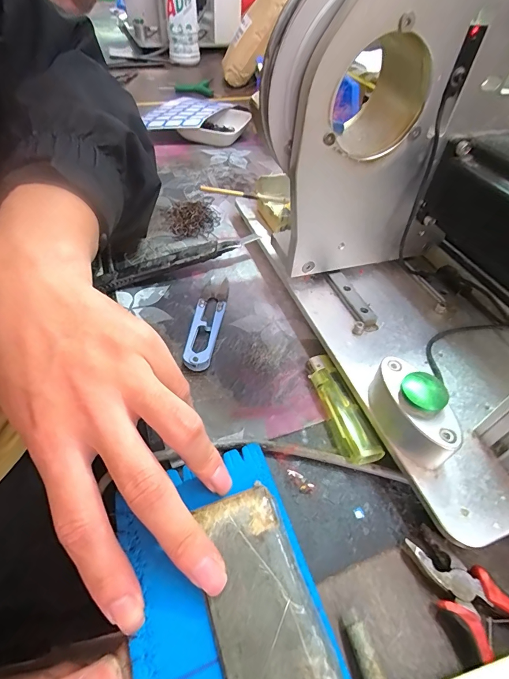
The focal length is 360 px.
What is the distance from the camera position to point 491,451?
0.199 meters

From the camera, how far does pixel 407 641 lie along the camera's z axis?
0.535ft

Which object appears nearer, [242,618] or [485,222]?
[242,618]

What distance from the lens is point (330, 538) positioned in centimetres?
18.6

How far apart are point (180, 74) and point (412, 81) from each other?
76.6cm

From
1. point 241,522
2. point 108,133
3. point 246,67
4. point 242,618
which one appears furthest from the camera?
point 246,67

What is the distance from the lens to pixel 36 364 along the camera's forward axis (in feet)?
0.531

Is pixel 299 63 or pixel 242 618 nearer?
pixel 242 618

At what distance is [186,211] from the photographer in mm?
382

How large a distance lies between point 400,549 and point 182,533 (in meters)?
0.115

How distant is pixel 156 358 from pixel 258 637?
5.01 inches

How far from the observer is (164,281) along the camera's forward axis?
31.3 cm

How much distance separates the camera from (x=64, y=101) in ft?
0.800

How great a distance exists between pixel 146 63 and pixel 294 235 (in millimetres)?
803

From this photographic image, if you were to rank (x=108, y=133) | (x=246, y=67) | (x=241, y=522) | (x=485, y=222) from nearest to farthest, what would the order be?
(x=241, y=522) < (x=485, y=222) < (x=108, y=133) < (x=246, y=67)

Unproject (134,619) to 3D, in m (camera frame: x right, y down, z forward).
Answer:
(-0.050, 0.118, 0.151)

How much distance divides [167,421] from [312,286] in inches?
6.84

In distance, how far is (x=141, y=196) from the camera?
0.286 meters

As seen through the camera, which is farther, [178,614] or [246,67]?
[246,67]

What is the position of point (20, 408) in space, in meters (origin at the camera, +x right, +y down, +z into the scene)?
(-0.104, 0.031, 0.160)

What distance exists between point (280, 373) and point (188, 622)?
0.148 metres

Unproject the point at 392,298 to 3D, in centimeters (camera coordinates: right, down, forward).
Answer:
(10.9, -3.3, 28.4)

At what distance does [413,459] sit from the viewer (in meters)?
0.194
